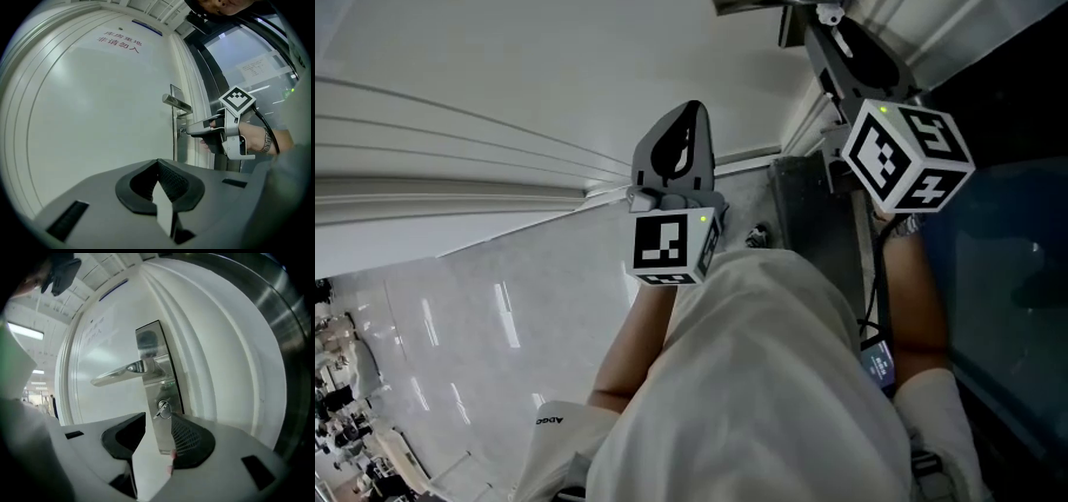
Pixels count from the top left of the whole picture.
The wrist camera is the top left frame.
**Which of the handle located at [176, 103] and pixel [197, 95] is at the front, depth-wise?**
handle located at [176, 103]

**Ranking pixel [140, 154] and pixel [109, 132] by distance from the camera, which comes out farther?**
pixel [140, 154]

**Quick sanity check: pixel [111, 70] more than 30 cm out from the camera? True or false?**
False.

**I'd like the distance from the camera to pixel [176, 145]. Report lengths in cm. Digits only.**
24.2

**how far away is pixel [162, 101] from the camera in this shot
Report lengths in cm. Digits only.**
17.3

